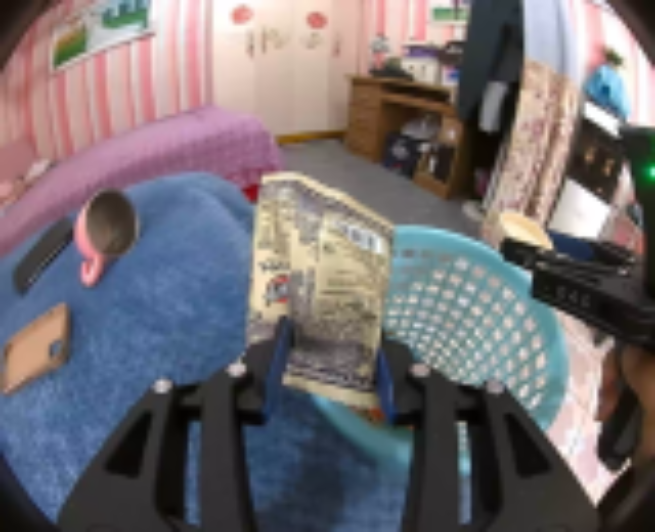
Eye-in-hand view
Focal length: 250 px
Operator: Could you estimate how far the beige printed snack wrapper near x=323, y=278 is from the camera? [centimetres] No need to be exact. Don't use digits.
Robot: Ten centimetres
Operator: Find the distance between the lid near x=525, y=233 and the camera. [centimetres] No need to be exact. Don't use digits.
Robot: Seventeen centimetres
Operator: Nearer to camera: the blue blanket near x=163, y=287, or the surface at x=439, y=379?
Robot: The surface at x=439, y=379
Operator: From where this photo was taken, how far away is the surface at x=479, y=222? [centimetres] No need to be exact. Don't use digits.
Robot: One hundred thirty-one centimetres
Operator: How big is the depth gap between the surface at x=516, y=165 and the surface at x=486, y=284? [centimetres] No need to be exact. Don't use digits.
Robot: Fifty-two centimetres
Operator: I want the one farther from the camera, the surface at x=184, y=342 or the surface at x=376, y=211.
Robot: The surface at x=376, y=211
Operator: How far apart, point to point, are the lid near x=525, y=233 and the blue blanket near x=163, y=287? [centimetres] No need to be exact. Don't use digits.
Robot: Thirty-two centimetres
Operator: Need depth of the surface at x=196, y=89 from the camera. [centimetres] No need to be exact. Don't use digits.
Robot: One hundred ninety-nine centimetres
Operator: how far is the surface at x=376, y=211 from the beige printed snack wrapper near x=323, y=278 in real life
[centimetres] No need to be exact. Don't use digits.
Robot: One hundred thirty centimetres
